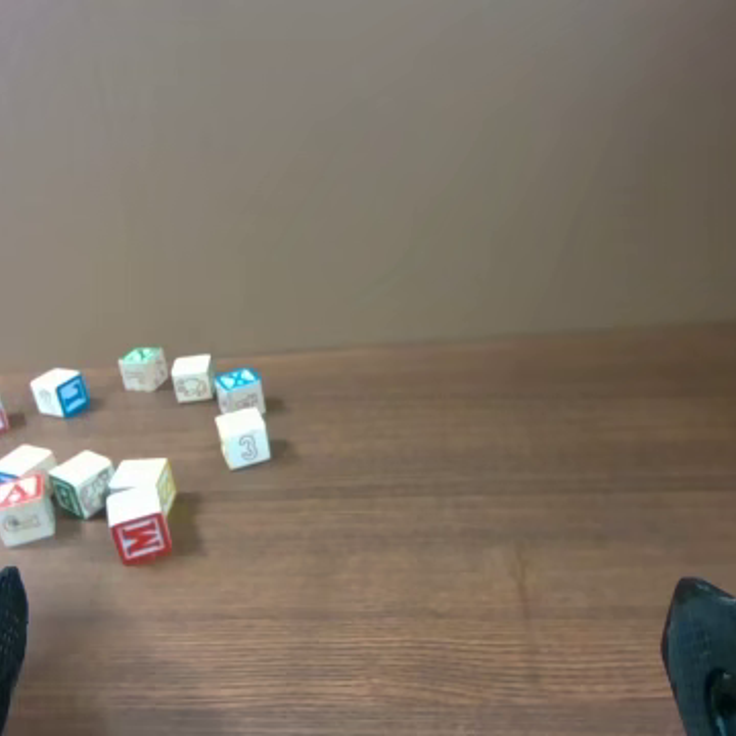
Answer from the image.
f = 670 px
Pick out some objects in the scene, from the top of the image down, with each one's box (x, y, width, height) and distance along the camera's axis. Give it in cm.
white letter block: [119, 348, 51, 45]; 58.7 cm
white letter block: [172, 354, 41, 49]; 55.4 cm
white letter block: [215, 368, 51, 47]; 51.7 cm
white letter block: [31, 368, 59, 51]; 55.7 cm
white letter block: [215, 407, 55, 63]; 45.8 cm
white letter block: [49, 450, 63, 69]; 42.0 cm
white letter block: [108, 458, 68, 57]; 41.5 cm
white letter block: [108, 487, 64, 79]; 37.8 cm

